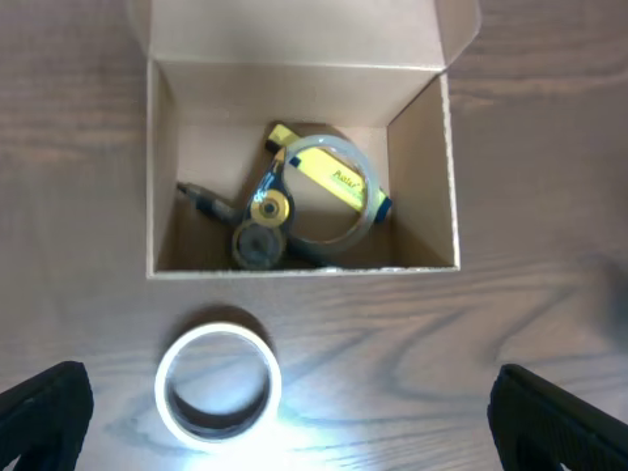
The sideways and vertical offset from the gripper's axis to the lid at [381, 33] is 6.2 centimeters to the right and 7.0 centimeters up.
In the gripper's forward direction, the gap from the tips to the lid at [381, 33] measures 24.0 centimeters.
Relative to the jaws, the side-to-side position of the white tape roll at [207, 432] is 6.1 centimeters to the left.
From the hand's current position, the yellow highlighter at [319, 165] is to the right.
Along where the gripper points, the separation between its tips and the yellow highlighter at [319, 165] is 26.8 centimeters.
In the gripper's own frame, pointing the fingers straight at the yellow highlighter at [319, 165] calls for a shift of 2.6 centimeters to the right and 2.9 centimeters down.
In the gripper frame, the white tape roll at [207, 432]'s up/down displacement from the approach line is 20.3 centimeters down.
